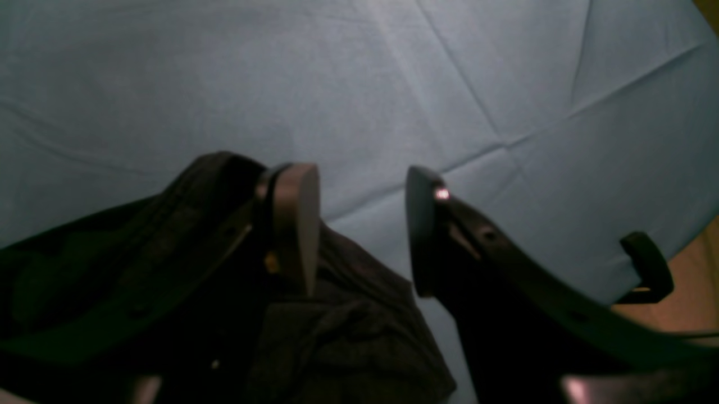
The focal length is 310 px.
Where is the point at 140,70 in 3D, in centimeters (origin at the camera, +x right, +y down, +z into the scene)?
(-18.6, -11.2, 25.9)

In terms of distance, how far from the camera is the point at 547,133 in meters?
0.320

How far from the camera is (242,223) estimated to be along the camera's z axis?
0.085 m

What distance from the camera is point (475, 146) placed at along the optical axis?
29.9cm

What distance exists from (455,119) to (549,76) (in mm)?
139

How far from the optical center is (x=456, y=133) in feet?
0.983

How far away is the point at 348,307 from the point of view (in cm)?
21.7

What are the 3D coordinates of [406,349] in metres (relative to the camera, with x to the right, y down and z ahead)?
(0.033, 0.105, 0.218)

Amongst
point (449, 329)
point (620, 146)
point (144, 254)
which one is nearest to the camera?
point (144, 254)

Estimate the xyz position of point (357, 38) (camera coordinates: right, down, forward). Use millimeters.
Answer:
(-3, -168, 314)

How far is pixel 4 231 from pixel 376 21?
0.356 m

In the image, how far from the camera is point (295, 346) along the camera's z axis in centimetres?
20.5

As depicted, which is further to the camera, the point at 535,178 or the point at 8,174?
the point at 535,178

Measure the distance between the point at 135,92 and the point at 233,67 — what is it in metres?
0.082

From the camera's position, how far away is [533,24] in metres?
0.367

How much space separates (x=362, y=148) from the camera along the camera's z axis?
0.277 metres

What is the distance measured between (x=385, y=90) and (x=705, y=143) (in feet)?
1.279

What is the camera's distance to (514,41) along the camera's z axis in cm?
35.2

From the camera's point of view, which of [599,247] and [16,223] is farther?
[599,247]

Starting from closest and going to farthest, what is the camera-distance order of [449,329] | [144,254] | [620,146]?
[144,254]
[449,329]
[620,146]

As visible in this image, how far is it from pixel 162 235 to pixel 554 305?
20.4cm

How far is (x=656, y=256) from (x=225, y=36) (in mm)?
450

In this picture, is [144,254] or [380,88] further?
[380,88]
